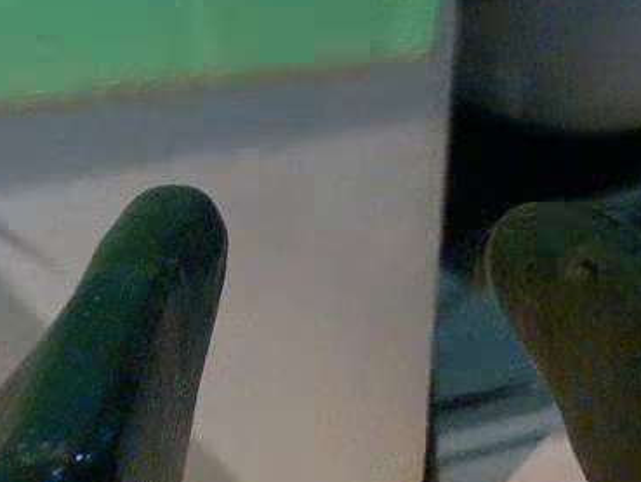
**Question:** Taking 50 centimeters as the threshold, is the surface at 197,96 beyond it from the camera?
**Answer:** no

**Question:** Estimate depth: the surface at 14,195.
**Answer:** approx. 0.284 meters

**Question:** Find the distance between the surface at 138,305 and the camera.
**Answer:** approx. 0.069 meters

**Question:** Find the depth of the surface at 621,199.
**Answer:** approx. 0.481 meters

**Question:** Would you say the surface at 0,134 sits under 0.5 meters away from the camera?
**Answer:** yes

